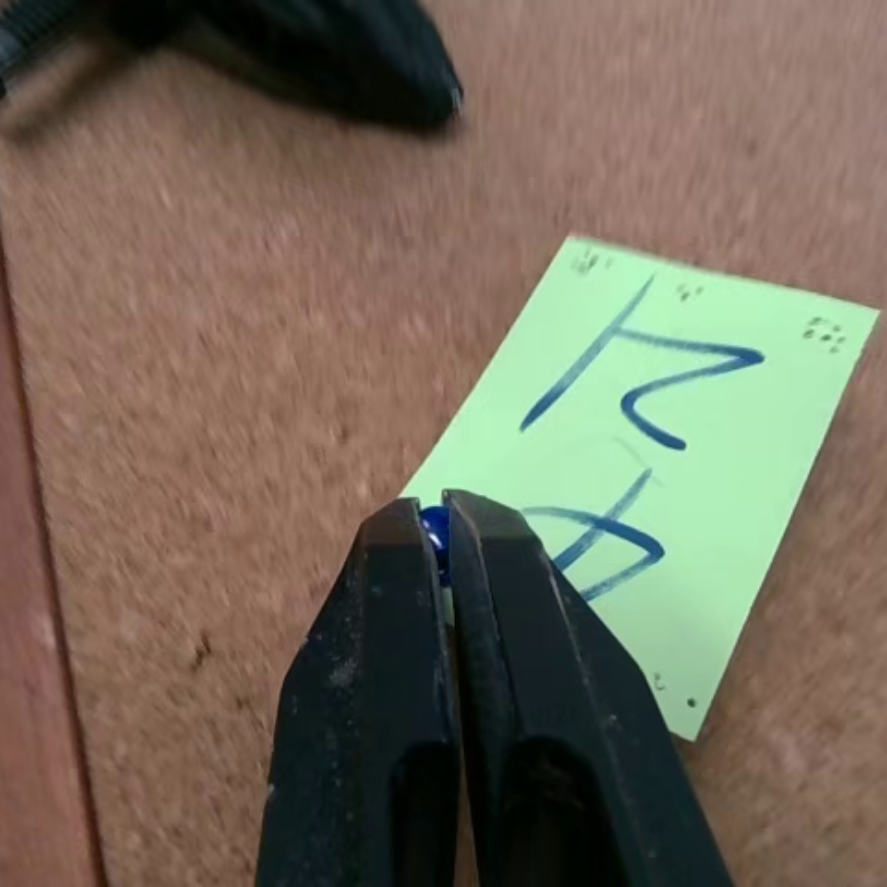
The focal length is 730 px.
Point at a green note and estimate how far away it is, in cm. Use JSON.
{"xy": [651, 407], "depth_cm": 11.8}
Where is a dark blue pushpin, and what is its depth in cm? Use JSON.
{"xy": [437, 522], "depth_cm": 9.5}
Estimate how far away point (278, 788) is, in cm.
5.9
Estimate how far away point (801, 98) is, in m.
0.17
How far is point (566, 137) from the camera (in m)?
0.17
